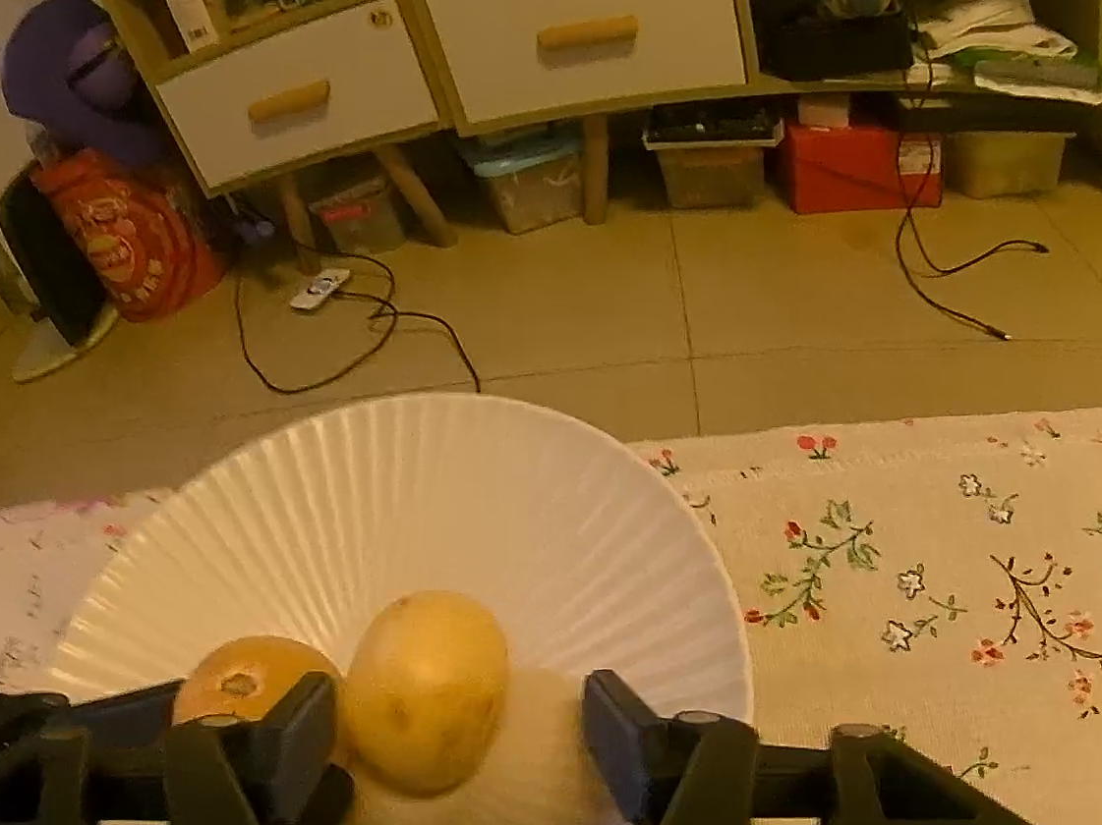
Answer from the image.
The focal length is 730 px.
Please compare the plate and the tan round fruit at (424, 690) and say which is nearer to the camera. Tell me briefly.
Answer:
Closer: the tan round fruit
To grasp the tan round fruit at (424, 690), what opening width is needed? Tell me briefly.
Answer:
Best guess: 3.9 centimeters.
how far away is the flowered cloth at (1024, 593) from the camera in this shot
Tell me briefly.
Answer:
17.2 centimeters, roughly.
